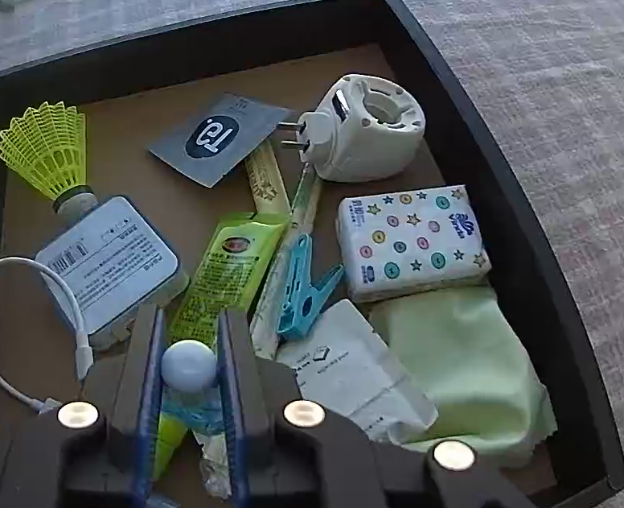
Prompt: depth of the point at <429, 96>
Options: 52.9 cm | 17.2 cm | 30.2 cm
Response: 30.2 cm

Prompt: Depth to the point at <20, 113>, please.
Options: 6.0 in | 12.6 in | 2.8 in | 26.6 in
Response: 12.6 in

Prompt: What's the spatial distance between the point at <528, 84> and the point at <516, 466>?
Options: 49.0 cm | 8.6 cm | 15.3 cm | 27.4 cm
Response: 27.4 cm

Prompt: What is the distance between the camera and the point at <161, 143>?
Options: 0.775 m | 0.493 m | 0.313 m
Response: 0.313 m

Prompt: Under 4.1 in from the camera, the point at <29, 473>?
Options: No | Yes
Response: Yes

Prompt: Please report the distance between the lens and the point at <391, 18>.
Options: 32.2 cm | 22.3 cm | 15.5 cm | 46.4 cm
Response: 32.2 cm

